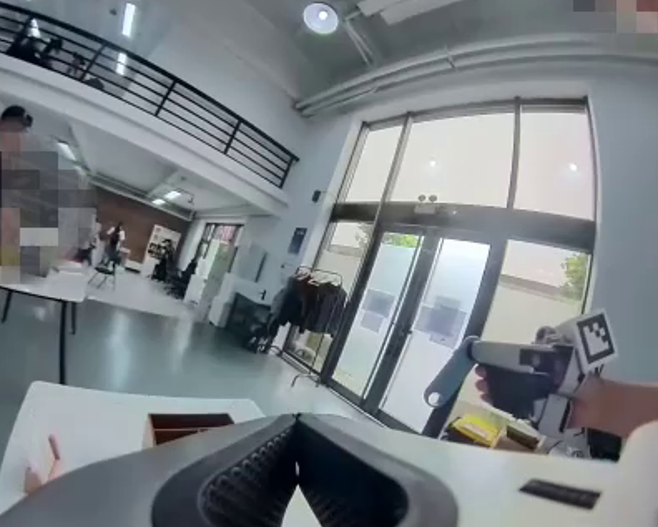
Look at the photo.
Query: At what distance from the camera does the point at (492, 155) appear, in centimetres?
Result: 291.6
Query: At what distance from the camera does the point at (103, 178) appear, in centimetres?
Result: 509.2
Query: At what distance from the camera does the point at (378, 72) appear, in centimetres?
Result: 352.0
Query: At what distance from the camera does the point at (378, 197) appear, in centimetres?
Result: 386.3
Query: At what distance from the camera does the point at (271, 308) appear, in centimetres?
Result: 358.6
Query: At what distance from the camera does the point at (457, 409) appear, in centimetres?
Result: 226.0
